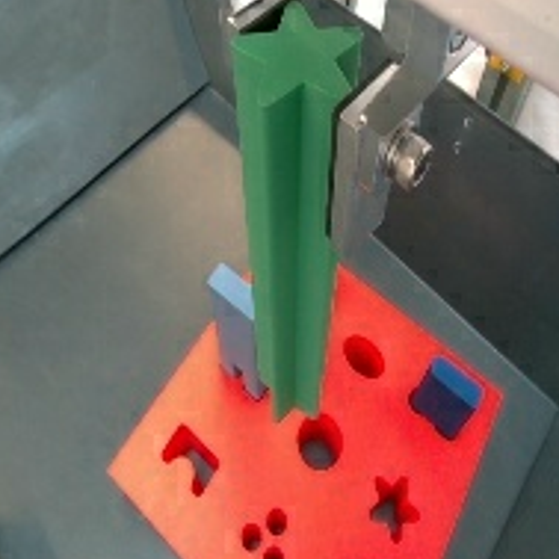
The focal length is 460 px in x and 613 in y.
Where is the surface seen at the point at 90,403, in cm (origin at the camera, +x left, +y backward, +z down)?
(17.6, -43.3, 8.7)

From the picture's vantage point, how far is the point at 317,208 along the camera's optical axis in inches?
5.47

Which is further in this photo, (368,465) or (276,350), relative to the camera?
(368,465)

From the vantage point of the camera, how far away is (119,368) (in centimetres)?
44.8

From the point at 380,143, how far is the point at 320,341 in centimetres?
9.1

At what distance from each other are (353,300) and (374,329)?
28 mm

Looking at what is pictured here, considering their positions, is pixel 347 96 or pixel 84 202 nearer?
pixel 347 96

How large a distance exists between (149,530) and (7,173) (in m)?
0.321

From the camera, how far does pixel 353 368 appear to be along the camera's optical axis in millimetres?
438

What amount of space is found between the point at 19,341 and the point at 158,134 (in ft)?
0.785

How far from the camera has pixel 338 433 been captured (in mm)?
377

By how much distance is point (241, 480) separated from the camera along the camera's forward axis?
1.169 ft

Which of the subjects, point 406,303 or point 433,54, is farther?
point 406,303

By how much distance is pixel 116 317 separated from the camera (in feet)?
1.541

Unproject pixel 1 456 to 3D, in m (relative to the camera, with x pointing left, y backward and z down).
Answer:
(0.247, -0.413, 0.118)

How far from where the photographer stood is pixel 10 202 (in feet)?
1.621

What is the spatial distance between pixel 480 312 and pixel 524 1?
0.428m

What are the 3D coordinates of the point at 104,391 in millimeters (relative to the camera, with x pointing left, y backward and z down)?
(164, -438, 79)

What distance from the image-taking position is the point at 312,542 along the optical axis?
33.9cm

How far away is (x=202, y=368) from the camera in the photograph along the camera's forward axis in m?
0.394

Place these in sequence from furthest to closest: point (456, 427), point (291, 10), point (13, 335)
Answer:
point (13, 335) → point (456, 427) → point (291, 10)

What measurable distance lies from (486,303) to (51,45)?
0.506 meters

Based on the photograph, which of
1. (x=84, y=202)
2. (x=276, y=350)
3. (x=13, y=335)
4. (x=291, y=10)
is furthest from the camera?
(x=84, y=202)
